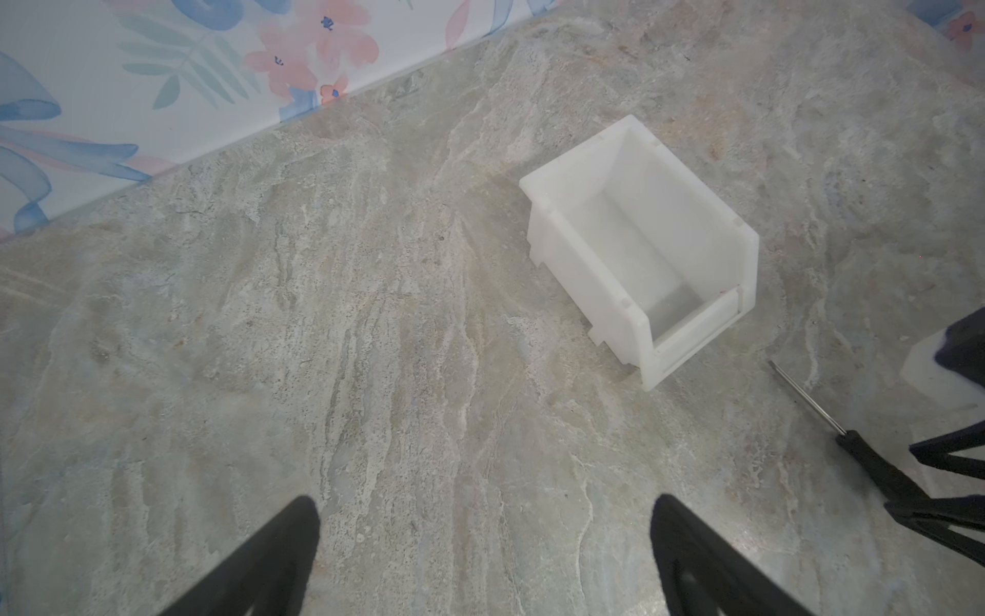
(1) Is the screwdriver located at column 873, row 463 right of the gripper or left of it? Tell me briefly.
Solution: Right, no doubt.
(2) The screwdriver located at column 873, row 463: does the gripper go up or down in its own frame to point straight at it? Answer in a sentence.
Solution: Move the gripper down.
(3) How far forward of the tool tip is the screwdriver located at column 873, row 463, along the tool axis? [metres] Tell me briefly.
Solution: Roughly 0.12 m.
